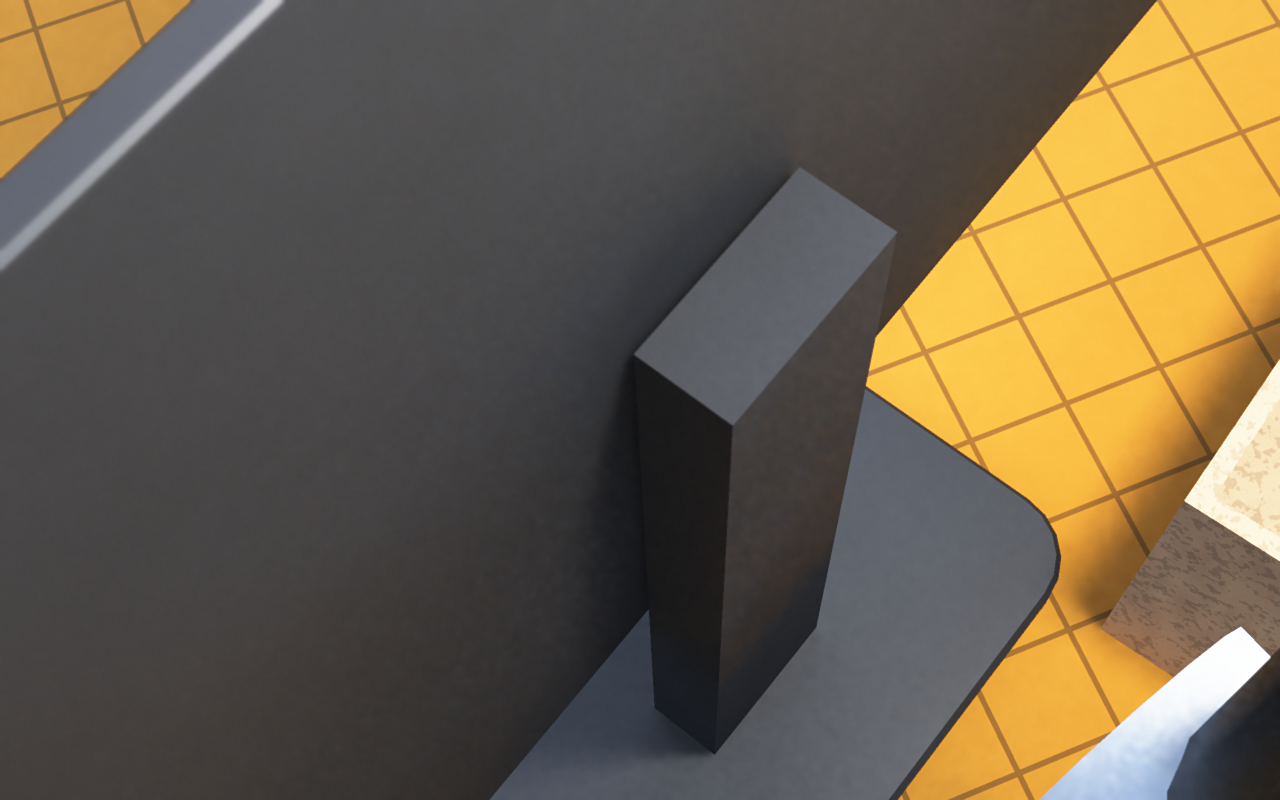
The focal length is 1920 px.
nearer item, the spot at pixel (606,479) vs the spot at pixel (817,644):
the spot at pixel (606,479)
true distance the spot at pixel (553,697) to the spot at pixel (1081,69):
25.2cm
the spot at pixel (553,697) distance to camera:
51.1cm
